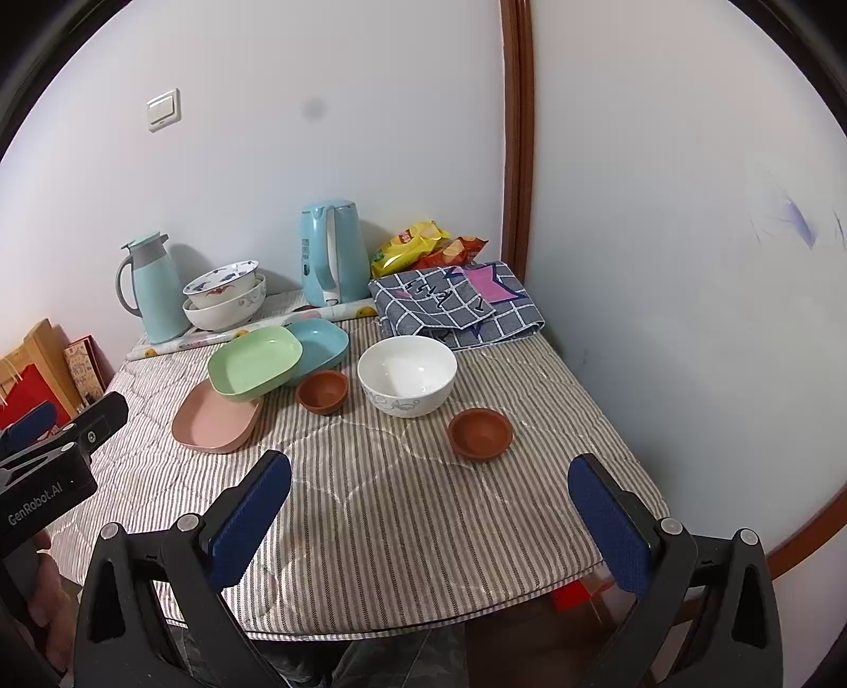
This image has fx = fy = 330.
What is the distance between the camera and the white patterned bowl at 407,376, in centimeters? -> 43.5
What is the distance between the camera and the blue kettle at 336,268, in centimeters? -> 56.8
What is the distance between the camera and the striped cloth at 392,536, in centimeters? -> 28.2
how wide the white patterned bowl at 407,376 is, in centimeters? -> 11.7
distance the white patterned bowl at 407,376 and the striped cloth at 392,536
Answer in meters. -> 0.214
